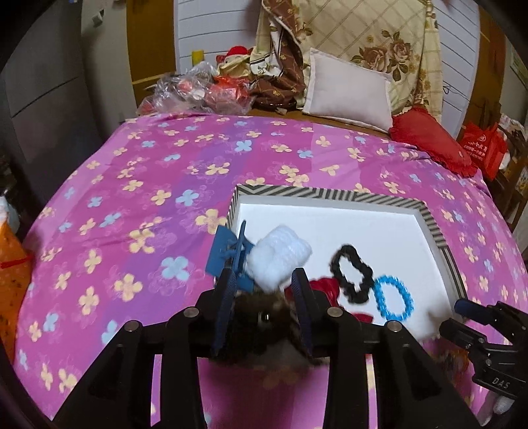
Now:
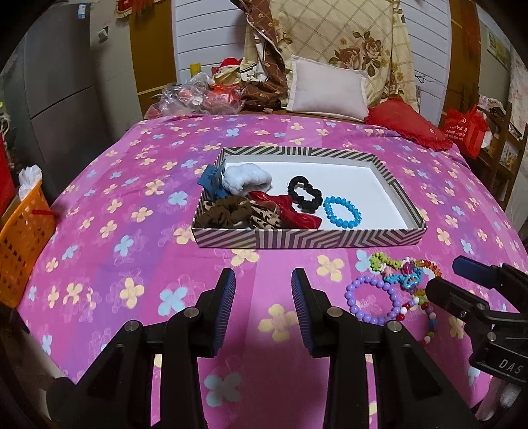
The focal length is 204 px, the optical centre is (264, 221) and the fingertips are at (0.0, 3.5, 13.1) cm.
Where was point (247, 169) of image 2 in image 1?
[280, 245]
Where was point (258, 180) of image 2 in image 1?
[297, 264]
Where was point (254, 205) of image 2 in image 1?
[292, 309]
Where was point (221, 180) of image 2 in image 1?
[242, 263]
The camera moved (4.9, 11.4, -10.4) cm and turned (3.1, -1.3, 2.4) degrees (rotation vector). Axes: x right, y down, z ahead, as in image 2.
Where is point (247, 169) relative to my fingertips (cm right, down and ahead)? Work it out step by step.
Same point in image 1: (280, 245)
Lens distortion: small
Corrected for the turn = (280, 245) rotated by (-3.1, 1.3, -2.4) degrees = (286, 256)
Disparity in y = 256 − 169 = 87 px
Pixels from centre = 256 − 221 = 35 px
Depth = (focal length × move down − pixels from centre × move ahead) / disparity = (204 × 11.4 − 35 × (-10.4)) / 87 = (2325.6 − (-364)) / 87 = 2689.6 / 87 = 30.9 cm
Right of the camera ≈ -2.7 cm
Down from the camera ≈ -8.1 cm
From the fingertips = (right, down, depth) − fingertips = (-2.7, -8.1, 30.9) − (0.0, 3.5, 13.1) = (-2.7, -11.6, 17.8) cm
If I closed now, would that point be between the fingertips? no
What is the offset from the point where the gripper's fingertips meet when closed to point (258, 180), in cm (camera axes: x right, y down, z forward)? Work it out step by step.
Same point in image 1: (297, 264)
Lens distortion: small
Corrected for the turn = (297, 264) rotated by (-3.1, 1.3, -2.4) degrees = (304, 274)
Disparity in y = 274 − 180 = 94 px
Pixels from centre = 274 − 221 = 53 px
Depth = (focal length × move down − pixels from centre × move ahead) / disparity = (204 × 11.4 − 53 × (-10.4)) / 94 = (2325.6 − (-551.2)) / 94 = 2876.8 / 94 = 30.6 cm
Right of the camera = (x − centre x) × depth / focal length = (258 − 264) × 30.6 / 204 = -0.9 cm
Down from the camera = (y − centre y) × depth / focal length = (180 − 221) × 30.6 / 204 = -6.2 cm
From the fingertips = (right, down, depth) − fingertips = (-0.9, -6.2, 30.6) − (0.0, 3.5, 13.1) = (-0.9, -9.7, 17.5) cm
If I closed now, would that point be between the fingertips? no
